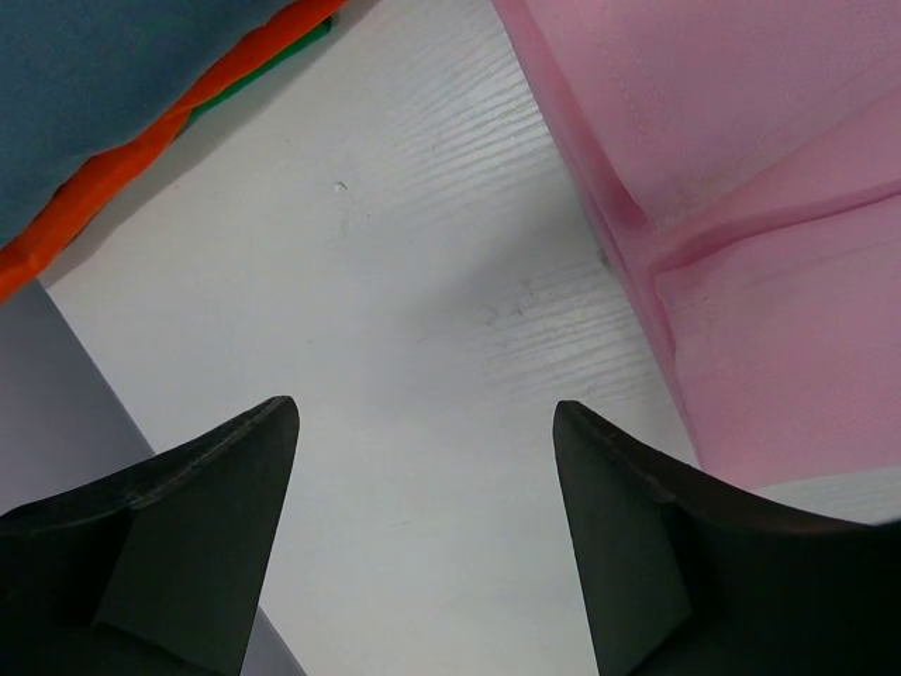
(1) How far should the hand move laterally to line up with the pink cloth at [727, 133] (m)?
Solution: right 0.090 metres
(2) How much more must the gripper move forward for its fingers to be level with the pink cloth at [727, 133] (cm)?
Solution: roughly 7.3 centimetres
